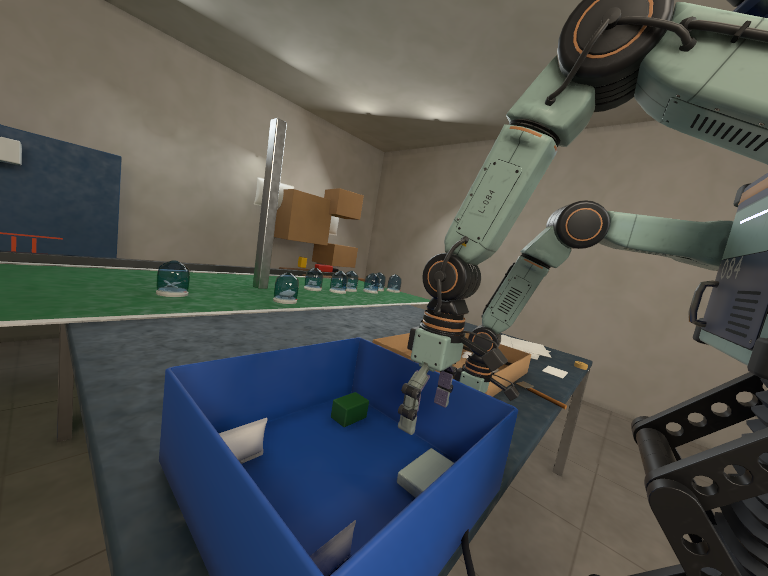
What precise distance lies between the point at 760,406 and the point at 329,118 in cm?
431.2

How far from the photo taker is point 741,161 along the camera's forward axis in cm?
235.7

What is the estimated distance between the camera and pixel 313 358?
761 mm

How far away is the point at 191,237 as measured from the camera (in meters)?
3.064

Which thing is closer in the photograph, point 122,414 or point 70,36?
point 122,414

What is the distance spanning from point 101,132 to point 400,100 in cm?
264.5

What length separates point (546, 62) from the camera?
7.180 ft

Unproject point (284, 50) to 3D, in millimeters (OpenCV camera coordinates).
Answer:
(-854, -2038, 2564)

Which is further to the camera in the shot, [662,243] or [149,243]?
[149,243]

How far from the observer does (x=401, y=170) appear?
457.7 centimetres

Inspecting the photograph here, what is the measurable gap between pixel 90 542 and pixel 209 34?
3.390 meters

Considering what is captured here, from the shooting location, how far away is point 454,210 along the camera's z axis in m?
3.984

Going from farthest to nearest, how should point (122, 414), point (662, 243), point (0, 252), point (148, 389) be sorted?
point (0, 252)
point (148, 389)
point (122, 414)
point (662, 243)

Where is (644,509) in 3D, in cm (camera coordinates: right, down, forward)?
(143.1, 121.6, 164.0)

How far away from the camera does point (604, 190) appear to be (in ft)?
9.603

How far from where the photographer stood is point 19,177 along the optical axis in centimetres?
199.6

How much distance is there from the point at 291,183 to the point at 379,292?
1.878 m

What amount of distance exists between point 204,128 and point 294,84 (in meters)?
1.016

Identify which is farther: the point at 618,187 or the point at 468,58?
the point at 618,187

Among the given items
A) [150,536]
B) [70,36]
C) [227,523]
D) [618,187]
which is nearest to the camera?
[227,523]

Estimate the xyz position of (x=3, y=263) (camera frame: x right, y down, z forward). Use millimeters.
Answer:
(-2215, -143, 1739)

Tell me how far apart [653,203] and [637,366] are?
148.9cm

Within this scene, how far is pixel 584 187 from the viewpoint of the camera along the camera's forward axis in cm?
303.5
